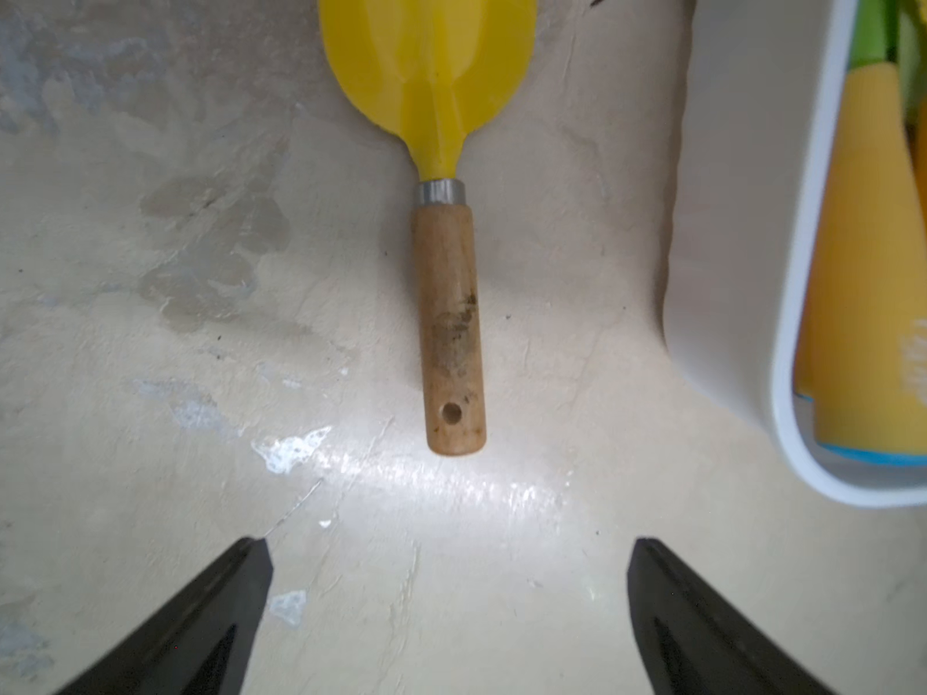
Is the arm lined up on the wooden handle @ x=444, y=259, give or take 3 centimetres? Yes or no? no
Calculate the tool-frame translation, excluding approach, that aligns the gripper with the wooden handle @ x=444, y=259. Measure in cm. 0.2 to the left / 5.2 up
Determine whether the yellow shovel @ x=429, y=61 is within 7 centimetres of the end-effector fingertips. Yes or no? no
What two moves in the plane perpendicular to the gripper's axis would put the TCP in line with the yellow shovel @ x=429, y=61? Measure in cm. 0.7 to the left / 10.5 up
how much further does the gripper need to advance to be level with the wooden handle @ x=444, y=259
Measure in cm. 6.2
